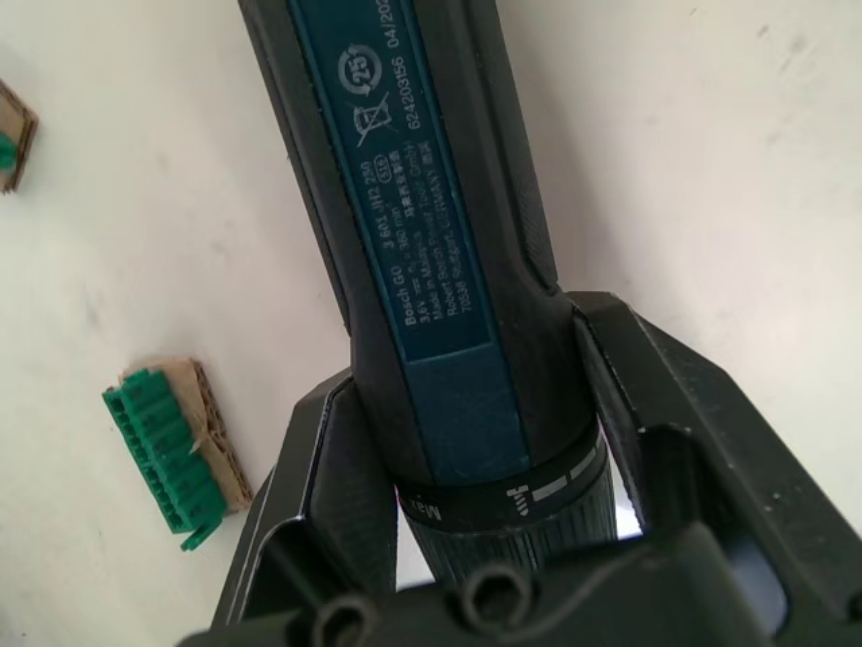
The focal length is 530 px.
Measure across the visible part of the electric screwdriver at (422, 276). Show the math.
Real size ≈ 3.2 cm
Edge pixels: (339, 302), (548, 239)
Apparent size = √((548 − 339)² + (302 − 239)²) = 218 px
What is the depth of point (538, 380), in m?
0.077
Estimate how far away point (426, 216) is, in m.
0.070
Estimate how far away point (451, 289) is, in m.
0.072
